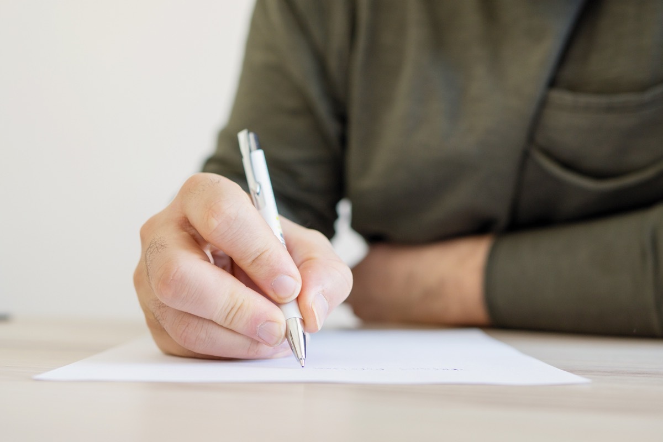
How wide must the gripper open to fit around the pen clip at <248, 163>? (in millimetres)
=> 4 mm.
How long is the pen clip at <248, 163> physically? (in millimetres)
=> 36 mm.
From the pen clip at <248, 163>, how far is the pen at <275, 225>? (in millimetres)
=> 31 mm.
